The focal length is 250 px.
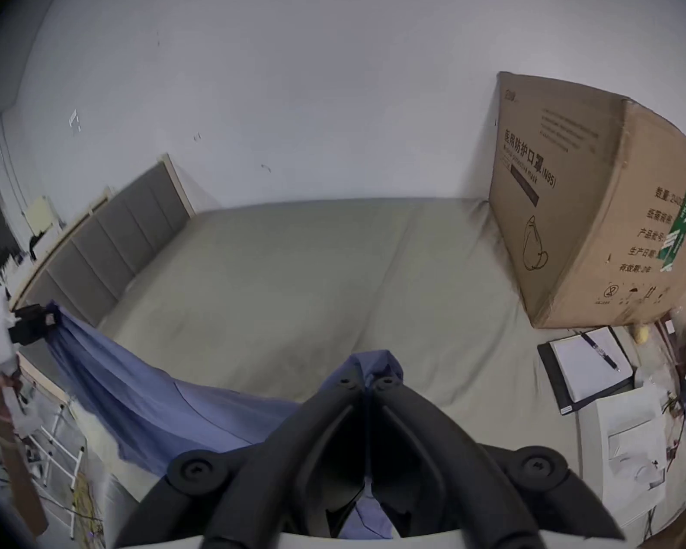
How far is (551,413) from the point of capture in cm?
30.1

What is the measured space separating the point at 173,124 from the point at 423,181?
1202mm

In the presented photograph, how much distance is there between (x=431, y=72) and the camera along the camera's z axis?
22.73 inches

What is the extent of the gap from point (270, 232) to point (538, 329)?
89.1 centimetres

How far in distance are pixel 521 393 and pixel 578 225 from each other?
32.6 cm

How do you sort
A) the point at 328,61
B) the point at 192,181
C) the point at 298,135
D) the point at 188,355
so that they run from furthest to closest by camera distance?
the point at 192,181 → the point at 298,135 → the point at 328,61 → the point at 188,355

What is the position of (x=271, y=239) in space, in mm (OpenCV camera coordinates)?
(-256, -121, 851)

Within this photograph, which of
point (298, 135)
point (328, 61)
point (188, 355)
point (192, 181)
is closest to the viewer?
point (188, 355)

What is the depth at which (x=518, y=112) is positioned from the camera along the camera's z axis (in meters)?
0.457

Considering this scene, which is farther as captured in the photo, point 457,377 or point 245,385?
point 245,385

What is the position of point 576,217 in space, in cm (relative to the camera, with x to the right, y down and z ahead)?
(39.2, -9.3, 28.0)

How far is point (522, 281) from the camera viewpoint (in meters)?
0.516

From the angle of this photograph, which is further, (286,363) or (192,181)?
(192,181)

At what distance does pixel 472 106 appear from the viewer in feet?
2.028

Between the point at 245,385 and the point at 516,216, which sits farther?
the point at 516,216

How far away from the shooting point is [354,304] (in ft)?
1.912

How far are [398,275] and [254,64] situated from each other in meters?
0.910

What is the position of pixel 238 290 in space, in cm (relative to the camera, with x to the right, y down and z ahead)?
(-31.0, 5.0, 68.9)

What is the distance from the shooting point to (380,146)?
2.671 ft

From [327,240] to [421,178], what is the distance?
0.439 meters

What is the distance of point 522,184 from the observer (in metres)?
0.506

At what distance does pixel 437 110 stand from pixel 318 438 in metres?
0.910

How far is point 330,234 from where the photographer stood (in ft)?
2.646
